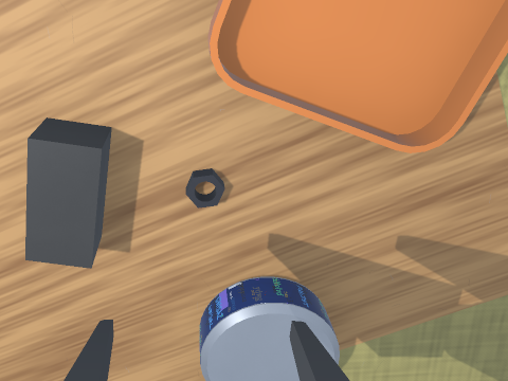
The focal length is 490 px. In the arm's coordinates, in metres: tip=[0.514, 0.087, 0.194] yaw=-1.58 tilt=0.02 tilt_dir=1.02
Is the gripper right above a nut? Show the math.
Nut: at (206, 198)
Where the gripper would land: (195, 179)
Offset right in the picture ≈ 0.006 m
Offset up in the picture ≈ -0.010 m
Picture right, in the arm's axes = (cos(yaw), sin(yaw)) = (cos(-1.58), sin(-1.58)) = (-0.009, -1.000)
Picture up, in the arm's axes = (-sin(yaw), cos(yaw)) = (1.000, -0.009)
Move = offset right × picture right + offset up × picture up = 0.006 × (-0.009, -1.000) + (-0.010) × (1.000, -0.009) = (-0.010, -0.006) m
Target = tip + move = (0.514, 0.087) + (-0.010, -0.006) = (0.504, 0.081) m
Length of the move = √((-0.010)² + (-0.006)²) = 0.012 m
Lined up (within 0.02 m)? 0.012 < 0.02, so yes
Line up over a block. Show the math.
Block: at (66, 192)
Where the gripper would land: (195, 179)
Offset right in the picture ≈ -0.067 m
Offset up in the picture ≈ 0.006 m, after correcting for the viewing angle (in raw pixels, the point is below the landing spot)
Picture right, in the arm's axes = (cos(yaw), sin(yaw)) = (cos(-1.58), sin(-1.58)) = (-0.009, -1.000)
Picture up, in the arm's axes = (-sin(yaw), cos(yaw)) = (1.000, -0.009)
Move = offset right × picture right + offset up × picture up = -0.067 × (-0.009, -1.000) + 0.006 × (1.000, -0.009) = (0.007, 0.067) m
Target = tip + move = (0.514, 0.087) + (0.007, 0.067) = (0.521, 0.154) m
Length of the move = √(0.007² + 0.067²) = 0.067 m
Lined up to begin with (within 0.02 m)? 0.067 ≥ 0.02, so no
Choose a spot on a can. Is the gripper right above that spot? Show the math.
Can: at (259, 330)
Where the gripper would land: (195, 179)
Offset right in the picture ≈ 0.039 m
Offset up in the picture ≈ -0.081 m
Picture right, in the arm's axes = (cos(yaw), sin(yaw)) = (cos(-1.58), sin(-1.58)) = (-0.009, -1.000)
Picture up, in the arm's axes = (-sin(yaw), cos(yaw)) = (1.000, -0.009)
Move = offset right × picture right + offset up × picture up = 0.039 × (-0.009, -1.000) + (-0.081) × (1.000, -0.009) = (-0.081, -0.038) m
Target = tip + move = (0.514, 0.087) + (-0.081, -0.038) = (0.433, 0.049) m
Length of the move = √((-0.081)² + (-0.038)²) = 0.089 m
Lined up (within 0.02 m)? 0.089 ≥ 0.02, so no
